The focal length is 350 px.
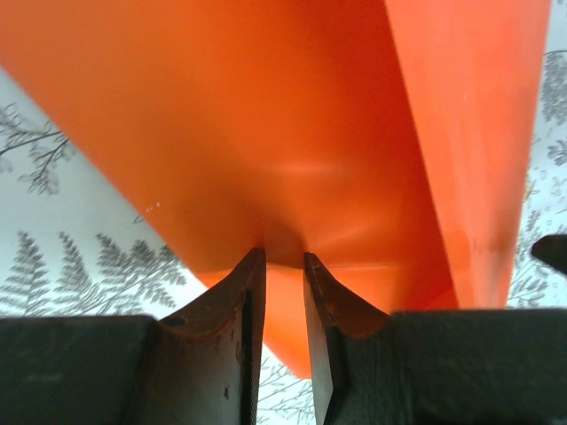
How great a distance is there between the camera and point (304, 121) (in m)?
0.15

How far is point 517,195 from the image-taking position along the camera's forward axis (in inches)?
9.76

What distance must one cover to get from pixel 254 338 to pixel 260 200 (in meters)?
0.06

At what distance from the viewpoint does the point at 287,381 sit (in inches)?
8.11

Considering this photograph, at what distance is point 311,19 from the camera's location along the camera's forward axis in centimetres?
14.5

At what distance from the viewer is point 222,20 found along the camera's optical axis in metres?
0.13

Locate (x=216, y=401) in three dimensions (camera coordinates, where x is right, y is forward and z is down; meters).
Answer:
(-0.013, 0.067, 0.037)

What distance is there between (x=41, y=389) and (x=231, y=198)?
12.2 cm

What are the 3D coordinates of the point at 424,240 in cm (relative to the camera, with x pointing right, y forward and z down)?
(7.5, 18.6, 1.5)

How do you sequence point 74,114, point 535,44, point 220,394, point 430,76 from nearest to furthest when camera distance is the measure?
point 220,394, point 74,114, point 430,76, point 535,44

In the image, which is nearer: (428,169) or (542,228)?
(428,169)

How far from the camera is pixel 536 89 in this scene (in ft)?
0.76

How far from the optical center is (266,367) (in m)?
0.20

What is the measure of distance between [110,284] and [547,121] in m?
0.29

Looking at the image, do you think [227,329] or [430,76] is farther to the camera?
[430,76]

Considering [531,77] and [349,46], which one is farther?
[531,77]

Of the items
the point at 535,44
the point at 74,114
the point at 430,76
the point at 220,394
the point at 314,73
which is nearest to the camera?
the point at 220,394

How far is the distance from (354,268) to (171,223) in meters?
0.09

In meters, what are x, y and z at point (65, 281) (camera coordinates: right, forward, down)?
(-0.087, 0.137, 0.028)

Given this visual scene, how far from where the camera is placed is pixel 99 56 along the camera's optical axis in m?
0.12

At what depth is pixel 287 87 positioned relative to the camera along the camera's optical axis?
0.15 m

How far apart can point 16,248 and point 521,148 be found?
296 mm

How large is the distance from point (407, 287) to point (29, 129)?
7.26 inches
